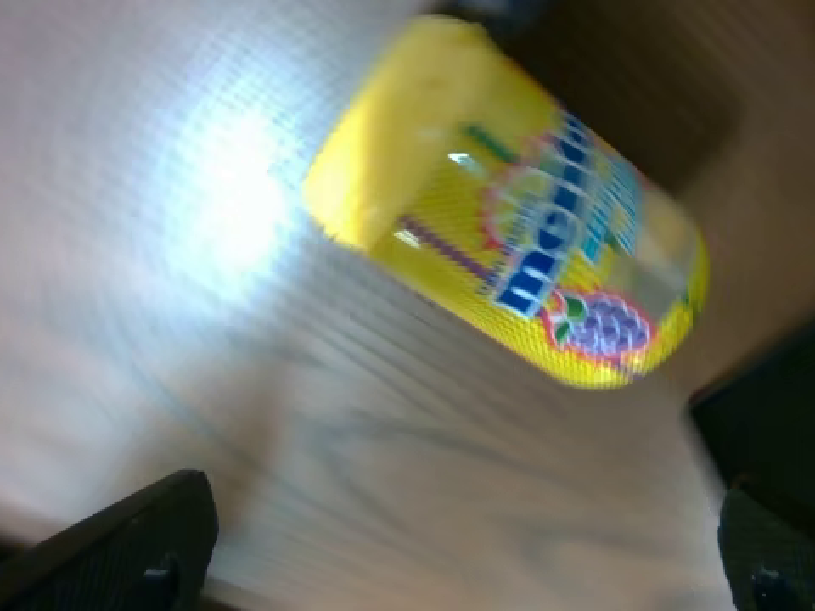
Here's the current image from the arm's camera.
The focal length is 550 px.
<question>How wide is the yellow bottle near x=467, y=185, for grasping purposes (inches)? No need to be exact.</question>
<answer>Roughly 2 in.</answer>
